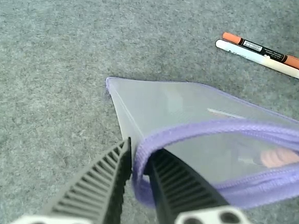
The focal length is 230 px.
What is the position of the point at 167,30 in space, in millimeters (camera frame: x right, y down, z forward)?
(27, -118, 335)

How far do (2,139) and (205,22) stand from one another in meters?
0.313

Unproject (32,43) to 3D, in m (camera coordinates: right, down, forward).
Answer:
(-0.151, -0.090, 0.302)

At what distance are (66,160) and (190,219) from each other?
0.231 metres

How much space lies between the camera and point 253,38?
0.353m

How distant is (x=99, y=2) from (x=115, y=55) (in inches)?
3.26

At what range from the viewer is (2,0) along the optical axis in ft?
1.013

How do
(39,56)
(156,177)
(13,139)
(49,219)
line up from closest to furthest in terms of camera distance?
(49,219) → (156,177) → (13,139) → (39,56)

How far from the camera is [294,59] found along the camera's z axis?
346 millimetres

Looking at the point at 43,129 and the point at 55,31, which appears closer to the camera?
the point at 43,129

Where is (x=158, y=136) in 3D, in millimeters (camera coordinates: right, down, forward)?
(4, 12, 112)

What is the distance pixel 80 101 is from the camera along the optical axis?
0.965 feet

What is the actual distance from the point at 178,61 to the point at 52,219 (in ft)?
0.931

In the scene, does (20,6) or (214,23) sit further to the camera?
(214,23)

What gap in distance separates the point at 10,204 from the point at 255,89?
341mm

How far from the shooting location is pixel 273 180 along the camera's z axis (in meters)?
0.149

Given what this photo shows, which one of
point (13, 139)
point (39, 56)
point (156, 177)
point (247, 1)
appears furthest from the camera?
point (247, 1)

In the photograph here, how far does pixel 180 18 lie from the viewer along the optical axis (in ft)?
1.125

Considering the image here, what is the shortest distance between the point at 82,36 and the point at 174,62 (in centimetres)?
13.0

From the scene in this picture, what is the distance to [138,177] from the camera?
0.116 metres

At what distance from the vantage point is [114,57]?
0.314 m

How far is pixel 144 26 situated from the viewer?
331mm

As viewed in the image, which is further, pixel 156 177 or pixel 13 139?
pixel 13 139
